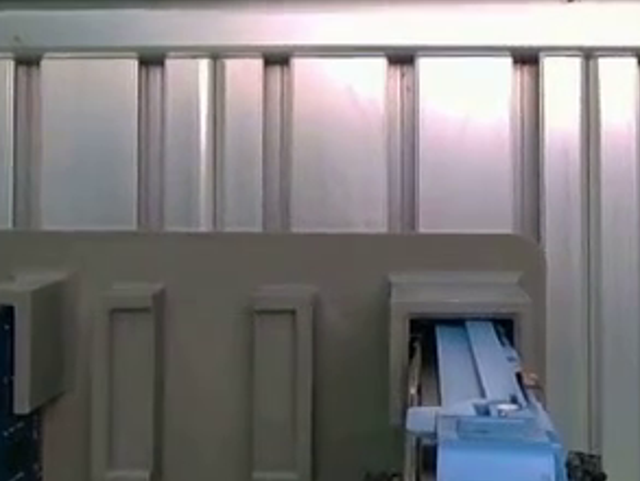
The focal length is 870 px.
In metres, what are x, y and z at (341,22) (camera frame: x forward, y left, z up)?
(0.271, -0.007, 0.069)

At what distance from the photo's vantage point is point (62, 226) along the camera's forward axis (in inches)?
11.20

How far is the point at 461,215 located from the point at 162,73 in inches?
4.16

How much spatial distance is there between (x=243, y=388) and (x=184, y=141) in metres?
0.079

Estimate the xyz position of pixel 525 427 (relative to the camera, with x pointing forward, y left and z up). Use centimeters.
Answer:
(14.0, -3.3, -3.0)

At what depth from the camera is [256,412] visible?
0.883 feet

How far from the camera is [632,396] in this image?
0.272 meters

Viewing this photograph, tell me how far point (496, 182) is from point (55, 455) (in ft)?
0.524

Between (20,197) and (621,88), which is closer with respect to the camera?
(621,88)

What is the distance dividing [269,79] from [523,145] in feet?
0.275

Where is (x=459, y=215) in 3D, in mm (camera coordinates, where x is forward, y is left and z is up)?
(272, -44, 8)

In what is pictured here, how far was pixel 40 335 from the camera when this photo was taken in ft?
0.869

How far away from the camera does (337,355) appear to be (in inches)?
10.63

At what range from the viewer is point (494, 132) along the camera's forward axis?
26.9 cm

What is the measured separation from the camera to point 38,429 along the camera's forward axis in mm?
282

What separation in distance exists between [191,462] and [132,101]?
11.3cm

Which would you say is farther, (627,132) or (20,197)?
(20,197)

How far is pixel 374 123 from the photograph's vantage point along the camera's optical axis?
27.3 cm

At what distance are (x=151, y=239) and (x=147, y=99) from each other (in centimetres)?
4.5

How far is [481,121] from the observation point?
269 mm
